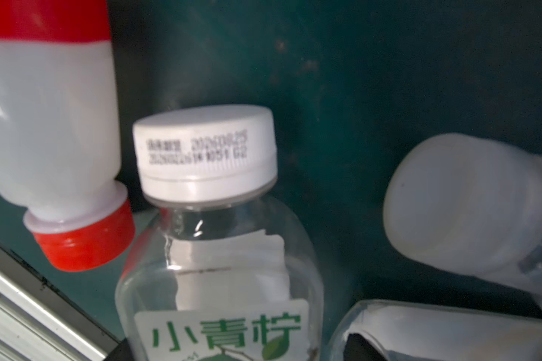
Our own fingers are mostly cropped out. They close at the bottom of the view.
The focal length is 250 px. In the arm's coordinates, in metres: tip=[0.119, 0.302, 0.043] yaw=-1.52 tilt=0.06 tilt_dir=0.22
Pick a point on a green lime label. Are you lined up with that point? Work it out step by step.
Green lime label: pixel (227, 358)
Spot straight below the gripper: (235, 348)
Offset right in the picture ≈ -0.002 m
Offset up in the picture ≈ 0.007 m (measured in the arm's xy plane; from this camera angle, the point appears below the landing spot)
Picture right, in the arm's axes = (cos(yaw), sin(yaw)) = (cos(-1.52), sin(-1.52)) = (0.051, -0.999)
Picture up, in the arm's axes = (-sin(yaw), cos(yaw)) = (0.999, 0.051)
Move = offset right * picture right + offset up * picture up = -0.002 * (0.051, -0.999) + 0.007 * (0.999, 0.051) = (0.007, 0.002) m
New position = tip + move = (0.119, 0.302) + (0.007, 0.002) = (0.126, 0.304) m
Length of the move = sqrt(0.007^2 + 0.002^2) = 0.007 m
Lined up (within 0.02 m)? 0.007 < 0.02, so yes
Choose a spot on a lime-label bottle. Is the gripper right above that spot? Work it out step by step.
Lime-label bottle: pixel (219, 289)
Spot straight below the gripper: (235, 348)
Offset right in the picture ≈ -0.003 m
Offset up in the picture ≈ 0.036 m
Picture right, in the arm's axes = (cos(yaw), sin(yaw)) = (cos(-1.52), sin(-1.52)) = (0.051, -0.999)
Picture up, in the arm's axes = (-sin(yaw), cos(yaw)) = (0.999, 0.051)
Move = offset right * picture right + offset up * picture up = -0.003 * (0.051, -0.999) + 0.036 * (0.999, 0.051) = (0.036, 0.005) m
New position = tip + move = (0.119, 0.302) + (0.036, 0.005) = (0.155, 0.307) m
Length of the move = sqrt(0.036^2 + 0.005^2) = 0.036 m
Lined up (within 0.02 m)? 0.036 >= 0.02, so no
